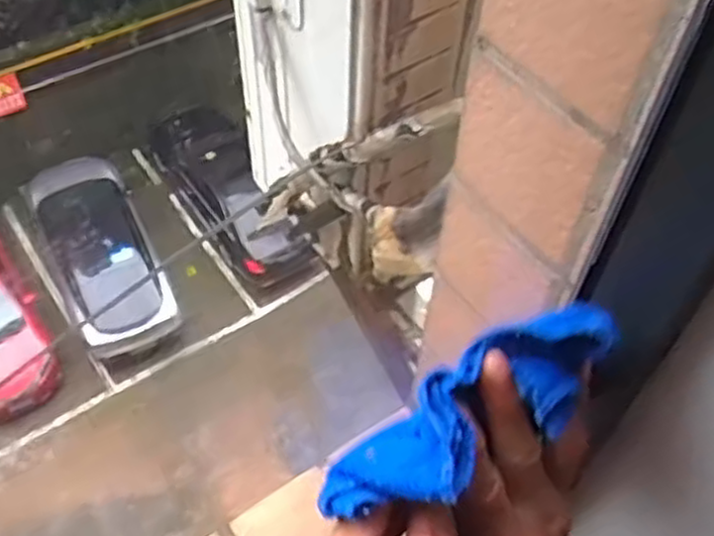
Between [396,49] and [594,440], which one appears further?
[396,49]

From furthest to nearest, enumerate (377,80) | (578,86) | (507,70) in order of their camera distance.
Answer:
(377,80) > (507,70) > (578,86)

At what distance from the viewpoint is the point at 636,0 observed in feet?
1.001

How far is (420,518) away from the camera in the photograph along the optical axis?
303 millimetres

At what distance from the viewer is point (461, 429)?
0.963ft

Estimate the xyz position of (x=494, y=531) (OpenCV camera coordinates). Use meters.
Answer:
(0.061, 0.117, 0.329)

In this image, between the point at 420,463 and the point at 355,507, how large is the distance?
0.031 m

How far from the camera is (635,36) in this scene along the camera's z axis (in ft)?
1.032

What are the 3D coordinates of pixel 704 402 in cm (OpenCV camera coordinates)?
(18.1, 7.0, 38.7)

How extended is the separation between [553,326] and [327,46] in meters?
0.465

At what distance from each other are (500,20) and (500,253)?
0.156m

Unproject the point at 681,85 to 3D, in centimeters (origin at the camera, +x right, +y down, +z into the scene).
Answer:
(11.4, -6.4, 26.1)

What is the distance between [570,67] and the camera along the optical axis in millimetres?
357

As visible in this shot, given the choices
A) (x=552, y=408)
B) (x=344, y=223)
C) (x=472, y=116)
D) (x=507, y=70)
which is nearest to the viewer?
(x=552, y=408)

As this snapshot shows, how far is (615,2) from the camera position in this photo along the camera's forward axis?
1.033 feet

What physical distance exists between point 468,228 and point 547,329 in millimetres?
193

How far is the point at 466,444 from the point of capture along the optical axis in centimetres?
29.3

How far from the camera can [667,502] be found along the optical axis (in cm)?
43.9

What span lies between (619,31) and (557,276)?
167 millimetres

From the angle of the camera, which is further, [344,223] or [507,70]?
[344,223]

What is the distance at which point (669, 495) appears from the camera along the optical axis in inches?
17.16

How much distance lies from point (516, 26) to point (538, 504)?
233mm

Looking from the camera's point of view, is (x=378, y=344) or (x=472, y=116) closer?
(x=472, y=116)
